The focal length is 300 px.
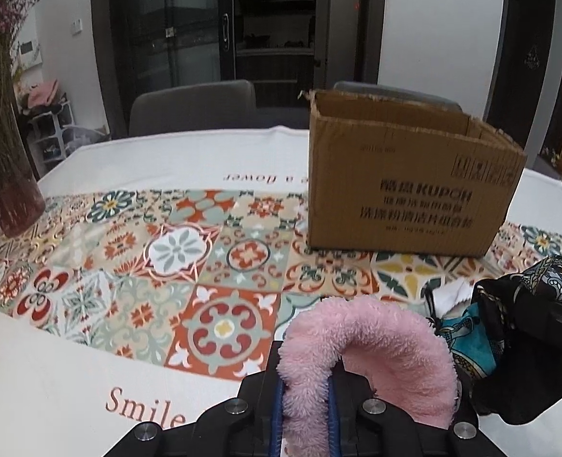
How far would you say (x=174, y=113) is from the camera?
733mm

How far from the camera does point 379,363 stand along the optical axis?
0.100 metres

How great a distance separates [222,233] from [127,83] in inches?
68.98

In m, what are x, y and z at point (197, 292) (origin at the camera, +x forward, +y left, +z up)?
(0.293, 0.087, -0.064)

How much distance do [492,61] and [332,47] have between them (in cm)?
84.0

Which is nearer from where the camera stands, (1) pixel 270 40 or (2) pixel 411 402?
(2) pixel 411 402

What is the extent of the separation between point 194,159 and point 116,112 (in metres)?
1.496

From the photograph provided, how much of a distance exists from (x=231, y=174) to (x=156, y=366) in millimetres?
347

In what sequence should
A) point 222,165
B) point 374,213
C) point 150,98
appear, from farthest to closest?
point 150,98 → point 222,165 → point 374,213

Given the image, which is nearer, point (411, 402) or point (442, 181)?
point (411, 402)

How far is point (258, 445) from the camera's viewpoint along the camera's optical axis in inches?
2.41

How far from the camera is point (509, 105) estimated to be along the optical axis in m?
2.314

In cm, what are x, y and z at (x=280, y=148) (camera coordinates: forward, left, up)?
(58.9, 0.3, 16.4)

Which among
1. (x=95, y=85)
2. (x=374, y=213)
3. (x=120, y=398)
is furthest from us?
(x=95, y=85)

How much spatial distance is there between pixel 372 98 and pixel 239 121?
44.4cm

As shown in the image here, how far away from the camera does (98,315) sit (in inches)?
10.66

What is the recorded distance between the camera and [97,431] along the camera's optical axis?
0.559ft

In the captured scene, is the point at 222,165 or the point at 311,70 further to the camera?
the point at 311,70

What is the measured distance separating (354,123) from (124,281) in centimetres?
29.3

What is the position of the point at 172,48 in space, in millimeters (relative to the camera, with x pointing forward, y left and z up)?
(1381, 623, 1042)

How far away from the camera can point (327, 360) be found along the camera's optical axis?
0.289ft

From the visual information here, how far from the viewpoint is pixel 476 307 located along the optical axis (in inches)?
5.37

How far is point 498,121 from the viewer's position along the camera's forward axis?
258.4 cm
